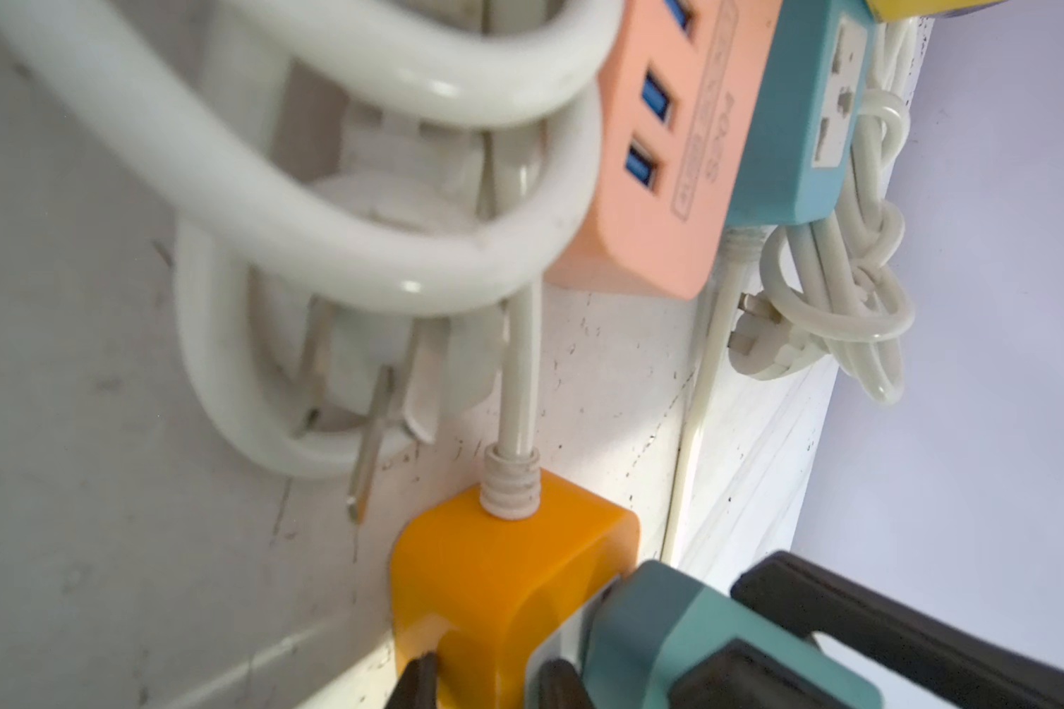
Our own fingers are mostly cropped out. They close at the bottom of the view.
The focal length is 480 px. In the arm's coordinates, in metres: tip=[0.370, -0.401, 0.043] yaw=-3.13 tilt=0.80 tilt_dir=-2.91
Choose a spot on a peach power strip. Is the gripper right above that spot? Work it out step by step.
Peach power strip: pixel (681, 72)
Spot straight below the gripper: (495, 685)
Offset right in the image: about 0.029 m
Offset up in the image: about 0.103 m
Image right, in the arm's axes = (cos(yaw), sin(yaw)) = (cos(-3.13), sin(-3.13)) = (-1.000, -0.012)
Image up, in the arm's axes = (-sin(yaw), cos(yaw)) = (0.012, -1.000)
Move = offset right * image right + offset up * image up = 0.029 * (-1.000, -0.012) + 0.103 * (0.012, -1.000) = (-0.028, -0.103) m
Goal = tip + move = (0.370, -0.401) + (-0.028, -0.103) = (0.342, -0.504) m
Length of the move = sqrt((-0.028)^2 + (-0.103)^2) = 0.107 m
Lined up (within 0.02 m)? 0.107 >= 0.02, so no
